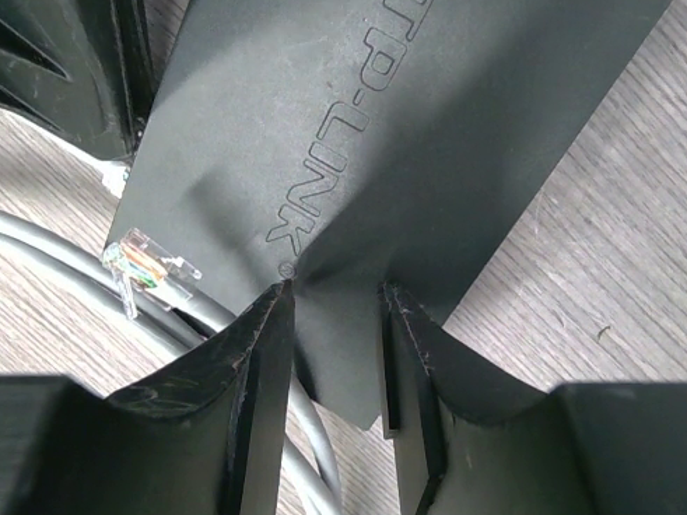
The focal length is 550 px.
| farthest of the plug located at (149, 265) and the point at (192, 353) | the plug located at (149, 265) |
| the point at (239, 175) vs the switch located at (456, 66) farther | the point at (239, 175) |
